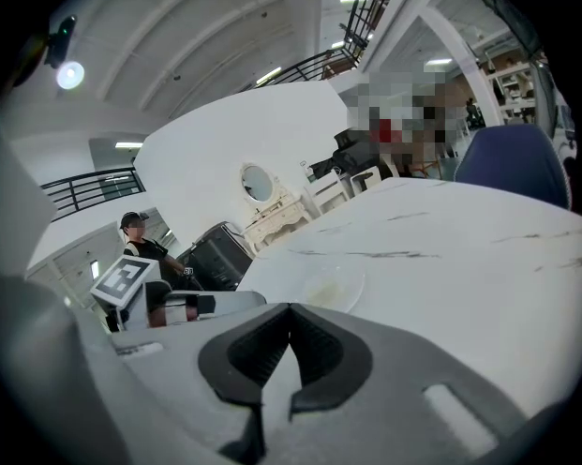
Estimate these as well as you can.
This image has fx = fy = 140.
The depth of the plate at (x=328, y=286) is 9.0 in.
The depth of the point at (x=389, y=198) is 14.5 in.
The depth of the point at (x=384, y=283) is 6.6 in.
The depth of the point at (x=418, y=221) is 8.6 in.
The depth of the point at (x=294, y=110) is 62.1 in.
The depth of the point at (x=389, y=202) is 13.8 in.
